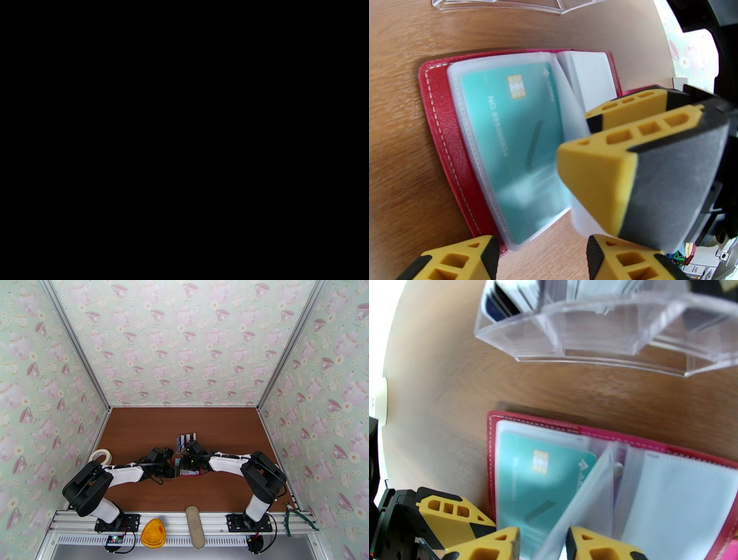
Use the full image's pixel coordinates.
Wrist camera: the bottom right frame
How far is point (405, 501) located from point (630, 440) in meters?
0.152

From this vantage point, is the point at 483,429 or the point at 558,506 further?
the point at 483,429

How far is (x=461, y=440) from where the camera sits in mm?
146

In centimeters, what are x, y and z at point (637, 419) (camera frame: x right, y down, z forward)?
(3.8, -0.6, 8.0)

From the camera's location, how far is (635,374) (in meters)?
0.078

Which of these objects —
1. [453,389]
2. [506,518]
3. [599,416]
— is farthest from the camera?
[453,389]

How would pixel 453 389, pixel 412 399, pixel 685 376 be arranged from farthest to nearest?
1. pixel 412 399
2. pixel 453 389
3. pixel 685 376

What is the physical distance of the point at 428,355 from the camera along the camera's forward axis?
0.552 feet

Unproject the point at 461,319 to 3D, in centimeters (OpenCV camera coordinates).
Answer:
(-8.0, -9.9, 13.4)

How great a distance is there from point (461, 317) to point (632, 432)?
0.536 ft

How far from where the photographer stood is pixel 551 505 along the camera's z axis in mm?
98

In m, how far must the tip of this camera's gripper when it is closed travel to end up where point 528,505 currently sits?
0.023

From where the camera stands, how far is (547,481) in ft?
0.319

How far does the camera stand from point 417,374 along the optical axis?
0.617 feet

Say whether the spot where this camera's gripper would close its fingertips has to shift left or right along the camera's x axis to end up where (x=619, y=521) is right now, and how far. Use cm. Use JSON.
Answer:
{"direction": "right", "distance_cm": 3.1}

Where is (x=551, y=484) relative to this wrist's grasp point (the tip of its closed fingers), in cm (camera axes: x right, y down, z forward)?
(-0.3, -2.2, 0.7)

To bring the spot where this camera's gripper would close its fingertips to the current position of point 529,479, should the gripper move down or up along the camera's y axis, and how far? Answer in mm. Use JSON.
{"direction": "up", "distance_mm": 23}

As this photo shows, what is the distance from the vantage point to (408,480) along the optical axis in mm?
257

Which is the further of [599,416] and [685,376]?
[599,416]

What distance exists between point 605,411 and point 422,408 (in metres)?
0.198

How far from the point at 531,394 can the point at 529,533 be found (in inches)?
3.30

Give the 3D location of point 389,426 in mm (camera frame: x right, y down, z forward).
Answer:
(-352, -12, 301)

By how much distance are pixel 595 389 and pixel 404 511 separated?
0.501 ft

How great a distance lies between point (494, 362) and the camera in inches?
4.64

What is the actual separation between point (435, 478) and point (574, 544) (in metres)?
0.186

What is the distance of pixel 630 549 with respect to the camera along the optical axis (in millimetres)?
62

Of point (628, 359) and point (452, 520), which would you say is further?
point (452, 520)
